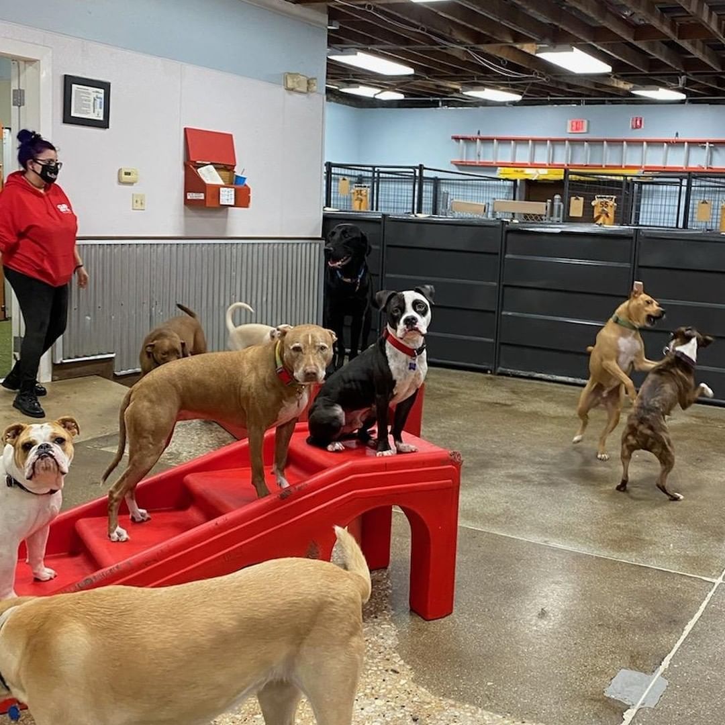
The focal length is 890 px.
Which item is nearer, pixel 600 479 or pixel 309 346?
pixel 309 346

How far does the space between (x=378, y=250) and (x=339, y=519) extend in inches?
243

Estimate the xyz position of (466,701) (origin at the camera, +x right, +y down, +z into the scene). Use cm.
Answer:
(33, 108, 285)

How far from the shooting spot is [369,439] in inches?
146

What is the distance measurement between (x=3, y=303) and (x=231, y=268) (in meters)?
3.90

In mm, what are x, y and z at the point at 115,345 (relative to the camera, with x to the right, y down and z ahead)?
(-1953, -135, 7035)

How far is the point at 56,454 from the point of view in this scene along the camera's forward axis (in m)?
2.60

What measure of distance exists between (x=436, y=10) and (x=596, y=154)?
849cm

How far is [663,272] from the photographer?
7781mm

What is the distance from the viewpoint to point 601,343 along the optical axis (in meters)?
6.00

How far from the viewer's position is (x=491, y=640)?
3281mm

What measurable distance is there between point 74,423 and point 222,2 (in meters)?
5.79

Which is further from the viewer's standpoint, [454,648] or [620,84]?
[620,84]

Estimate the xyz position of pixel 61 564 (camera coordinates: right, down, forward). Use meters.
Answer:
(-1.06, 0.71, 3.13)

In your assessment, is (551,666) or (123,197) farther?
(123,197)

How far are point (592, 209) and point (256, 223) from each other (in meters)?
7.50

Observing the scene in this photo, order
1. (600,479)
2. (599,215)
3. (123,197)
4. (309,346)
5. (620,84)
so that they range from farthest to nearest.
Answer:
1. (620,84)
2. (599,215)
3. (123,197)
4. (600,479)
5. (309,346)

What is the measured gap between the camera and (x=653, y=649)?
3.25 m

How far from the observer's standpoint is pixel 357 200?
1263 cm

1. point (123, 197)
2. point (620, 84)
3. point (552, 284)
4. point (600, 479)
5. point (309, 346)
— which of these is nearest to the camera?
point (309, 346)

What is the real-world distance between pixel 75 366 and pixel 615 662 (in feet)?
15.9

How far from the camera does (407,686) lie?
9.60ft

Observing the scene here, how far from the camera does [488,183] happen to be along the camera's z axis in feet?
54.4
